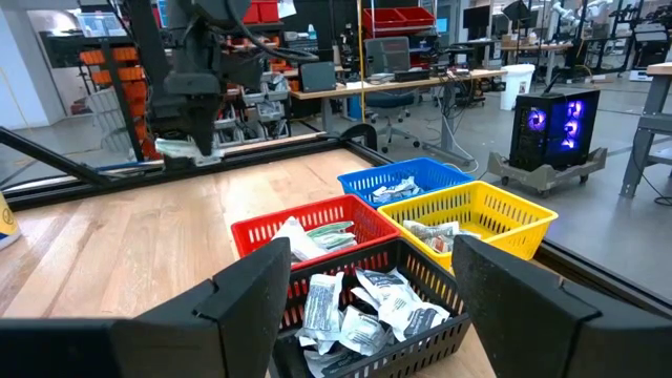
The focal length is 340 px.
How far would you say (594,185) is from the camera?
7.514 ft

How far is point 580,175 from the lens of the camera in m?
2.380

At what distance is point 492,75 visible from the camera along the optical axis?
267.2cm

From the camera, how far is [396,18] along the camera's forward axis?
491.6 cm

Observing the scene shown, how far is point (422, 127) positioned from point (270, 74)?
7.120ft

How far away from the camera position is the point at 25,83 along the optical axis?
4.207 meters

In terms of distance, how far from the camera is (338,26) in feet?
15.899

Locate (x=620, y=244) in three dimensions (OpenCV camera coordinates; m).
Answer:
(1.393, 0.255, 1.663)

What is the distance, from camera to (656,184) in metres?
2.185

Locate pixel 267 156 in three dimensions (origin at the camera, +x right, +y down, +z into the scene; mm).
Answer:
(-154, -78, 756)

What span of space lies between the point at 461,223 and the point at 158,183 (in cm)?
57.6

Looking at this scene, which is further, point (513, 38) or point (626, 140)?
point (513, 38)

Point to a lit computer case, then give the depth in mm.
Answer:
(554, 125), 2174 mm

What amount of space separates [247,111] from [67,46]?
11.909 feet

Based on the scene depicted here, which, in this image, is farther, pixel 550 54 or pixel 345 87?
pixel 550 54

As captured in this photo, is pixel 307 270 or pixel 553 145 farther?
pixel 553 145

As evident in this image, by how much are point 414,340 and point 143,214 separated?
1.611ft

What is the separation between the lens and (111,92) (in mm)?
2403
